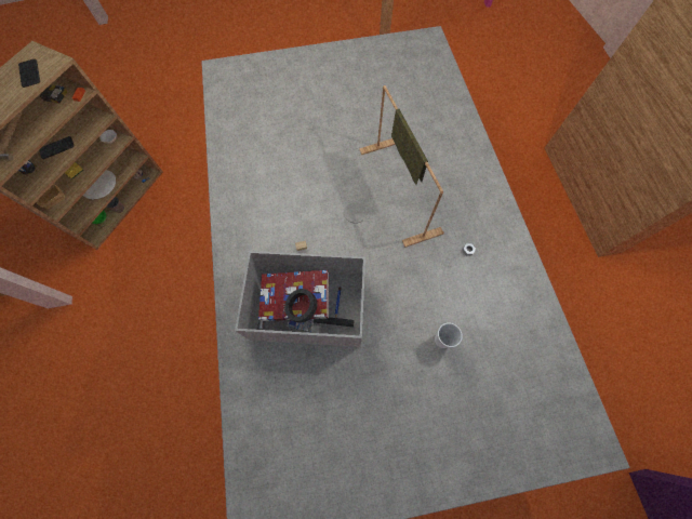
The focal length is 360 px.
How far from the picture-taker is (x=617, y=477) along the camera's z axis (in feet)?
5.344

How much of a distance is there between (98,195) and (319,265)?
1.542 m

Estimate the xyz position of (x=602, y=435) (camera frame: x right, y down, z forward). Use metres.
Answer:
(0.791, 0.541, 1.116)

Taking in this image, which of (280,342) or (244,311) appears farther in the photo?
(280,342)

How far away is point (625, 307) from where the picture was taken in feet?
6.304

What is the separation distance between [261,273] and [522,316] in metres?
0.937

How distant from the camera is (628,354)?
183.1 centimetres

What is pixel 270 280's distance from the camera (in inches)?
47.49

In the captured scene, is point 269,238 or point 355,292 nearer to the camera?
point 355,292

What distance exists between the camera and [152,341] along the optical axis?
6.190 feet

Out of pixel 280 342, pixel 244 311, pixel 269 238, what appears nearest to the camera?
pixel 244 311

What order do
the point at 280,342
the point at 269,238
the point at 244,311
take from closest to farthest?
the point at 244,311 → the point at 280,342 → the point at 269,238

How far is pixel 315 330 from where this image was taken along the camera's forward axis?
124.7 centimetres

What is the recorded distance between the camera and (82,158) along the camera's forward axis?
1.930m

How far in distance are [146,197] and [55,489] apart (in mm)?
1536

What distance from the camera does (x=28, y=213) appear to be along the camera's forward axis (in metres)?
2.187

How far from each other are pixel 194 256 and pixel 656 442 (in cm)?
249.1

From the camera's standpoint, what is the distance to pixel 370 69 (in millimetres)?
1715

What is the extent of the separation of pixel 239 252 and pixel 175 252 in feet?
3.000

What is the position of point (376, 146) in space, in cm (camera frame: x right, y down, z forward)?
(13.0, -47.7, 152.9)

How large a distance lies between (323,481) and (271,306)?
54.6cm

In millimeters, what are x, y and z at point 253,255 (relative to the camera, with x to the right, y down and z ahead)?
(-306, -13, 1200)
